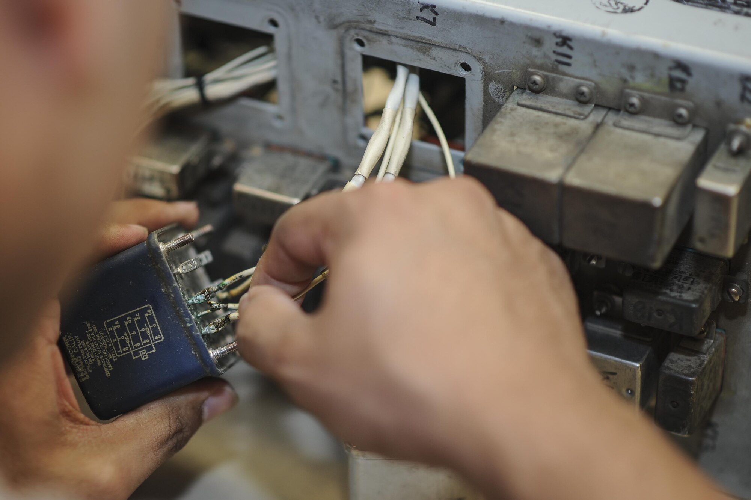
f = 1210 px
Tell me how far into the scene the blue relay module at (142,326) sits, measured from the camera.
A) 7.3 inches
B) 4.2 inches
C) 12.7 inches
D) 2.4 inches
C
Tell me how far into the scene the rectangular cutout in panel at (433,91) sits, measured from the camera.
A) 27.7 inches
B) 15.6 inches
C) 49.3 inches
B
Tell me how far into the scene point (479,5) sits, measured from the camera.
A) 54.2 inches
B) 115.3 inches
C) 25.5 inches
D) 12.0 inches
D
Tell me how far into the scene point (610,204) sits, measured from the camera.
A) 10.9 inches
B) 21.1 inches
A
